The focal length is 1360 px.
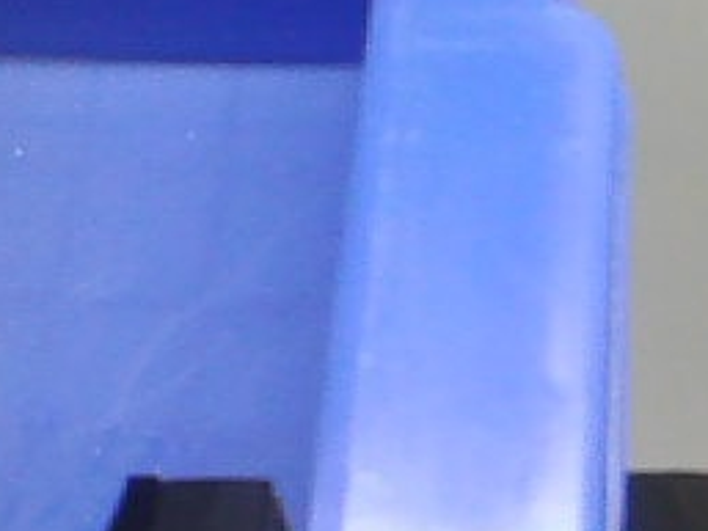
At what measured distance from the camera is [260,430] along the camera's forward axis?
0.962 ft

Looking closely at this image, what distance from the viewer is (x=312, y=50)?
300 mm

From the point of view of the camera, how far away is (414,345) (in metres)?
0.102

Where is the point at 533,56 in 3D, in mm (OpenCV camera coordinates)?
(15, -17, 110)

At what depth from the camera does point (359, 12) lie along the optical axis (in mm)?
317

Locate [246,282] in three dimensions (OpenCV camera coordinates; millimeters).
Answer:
(-24, 4, 310)

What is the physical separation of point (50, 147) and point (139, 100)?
0.90 inches

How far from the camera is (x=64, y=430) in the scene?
0.945 feet

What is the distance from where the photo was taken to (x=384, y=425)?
99 millimetres

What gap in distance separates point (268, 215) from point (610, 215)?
0.215m

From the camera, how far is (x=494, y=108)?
0.357 feet

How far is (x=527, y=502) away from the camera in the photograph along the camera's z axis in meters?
0.097

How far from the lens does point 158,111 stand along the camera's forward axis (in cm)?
32.5

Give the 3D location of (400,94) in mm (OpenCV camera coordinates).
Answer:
(4, -14, 112)

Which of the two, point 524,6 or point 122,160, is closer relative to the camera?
point 524,6

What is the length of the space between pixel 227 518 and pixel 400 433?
1.6 cm

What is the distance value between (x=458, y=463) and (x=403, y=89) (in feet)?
0.106

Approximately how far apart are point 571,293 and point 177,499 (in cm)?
3.5

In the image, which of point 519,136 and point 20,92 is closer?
point 519,136

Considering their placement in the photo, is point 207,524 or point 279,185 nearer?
point 207,524

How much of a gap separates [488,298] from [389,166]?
0.015 m
